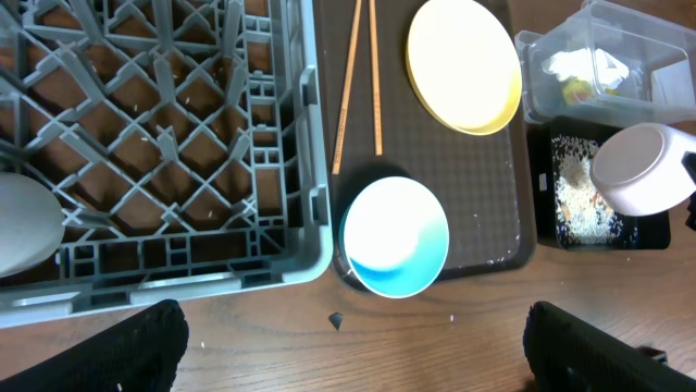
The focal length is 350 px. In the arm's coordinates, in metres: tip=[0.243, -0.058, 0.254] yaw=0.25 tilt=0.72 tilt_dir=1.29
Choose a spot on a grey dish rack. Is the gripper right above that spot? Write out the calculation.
Grey dish rack: at (221, 174)
Going straight down, the gripper lands at: (247, 274)
Offset right in the picture ≈ -0.017 m
Offset up in the picture ≈ 0.087 m
Picture right, in the arm's axes = (cos(yaw), sin(yaw)) = (cos(0.25), sin(0.25)) = (0.969, 0.247)
Picture up, in the arm's axes = (-sin(yaw), cos(yaw)) = (-0.247, 0.969)
Move = offset right * picture right + offset up * picture up = -0.017 * (0.969, 0.247) + 0.087 * (-0.247, 0.969) = (-0.038, 0.080) m
Goal = tip + move = (0.243, -0.058) + (-0.038, 0.080) = (0.205, 0.022) m
Length of the move = sqrt((-0.038)^2 + 0.080^2) = 0.089 m
Lined up (within 0.02 m)? 0.089 >= 0.02, so no
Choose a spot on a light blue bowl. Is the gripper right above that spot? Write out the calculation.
Light blue bowl: at (395, 230)
Going straight down, the gripper lands at: (247, 274)
Offset right in the picture ≈ 0.170 m
Offset up in the picture ≈ 0.041 m
Picture right, in the arm's axes = (cos(yaw), sin(yaw)) = (cos(0.25), sin(0.25)) = (0.969, 0.247)
Picture up, in the arm's axes = (-sin(yaw), cos(yaw)) = (-0.247, 0.969)
Move = offset right * picture right + offset up * picture up = 0.170 * (0.969, 0.247) + 0.041 * (-0.247, 0.969) = (0.155, 0.082) m
Goal = tip + move = (0.243, -0.058) + (0.155, 0.082) = (0.398, 0.024) m
Length of the move = sqrt(0.155^2 + 0.082^2) = 0.175 m
Lined up (within 0.02 m)? 0.175 >= 0.02, so no
